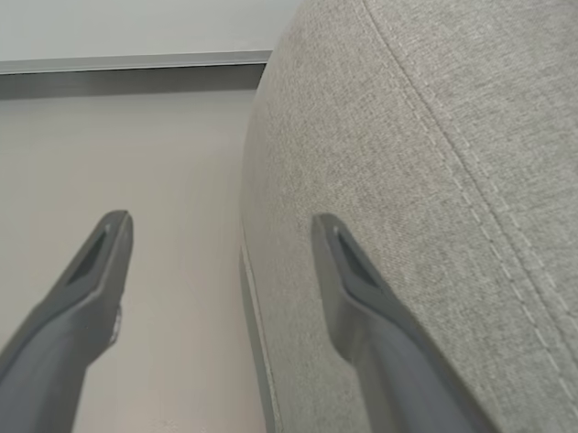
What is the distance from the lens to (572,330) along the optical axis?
0.130 meters

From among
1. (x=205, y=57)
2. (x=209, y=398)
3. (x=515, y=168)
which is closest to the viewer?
(x=515, y=168)

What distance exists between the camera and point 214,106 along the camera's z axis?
0.619m

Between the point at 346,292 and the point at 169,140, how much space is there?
0.524 m

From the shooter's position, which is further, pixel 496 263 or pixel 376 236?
pixel 376 236

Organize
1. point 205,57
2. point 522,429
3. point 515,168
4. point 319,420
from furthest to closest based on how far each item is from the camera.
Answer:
point 205,57 → point 319,420 → point 515,168 → point 522,429

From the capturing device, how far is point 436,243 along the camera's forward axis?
15.7cm

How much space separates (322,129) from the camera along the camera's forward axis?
8.25 inches

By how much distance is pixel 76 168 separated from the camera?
1.713 feet

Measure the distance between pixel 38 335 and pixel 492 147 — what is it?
0.478 ft

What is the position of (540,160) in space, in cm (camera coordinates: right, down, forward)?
(7.7, -1.8, 15.3)

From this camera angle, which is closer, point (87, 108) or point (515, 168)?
point (515, 168)

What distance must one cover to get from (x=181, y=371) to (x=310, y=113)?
296 mm

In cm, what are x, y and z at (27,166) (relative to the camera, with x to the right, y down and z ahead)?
(-32.6, -6.2, 51.4)

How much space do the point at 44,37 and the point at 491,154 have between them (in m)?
0.528

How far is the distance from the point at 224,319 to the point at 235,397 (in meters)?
0.074

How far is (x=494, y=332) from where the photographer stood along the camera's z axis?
139 mm

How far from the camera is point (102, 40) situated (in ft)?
1.687

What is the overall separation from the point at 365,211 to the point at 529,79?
71mm

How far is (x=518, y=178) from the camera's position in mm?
152

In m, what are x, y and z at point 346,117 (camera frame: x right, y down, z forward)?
(0.024, -0.043, 0.199)

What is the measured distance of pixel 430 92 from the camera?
179mm
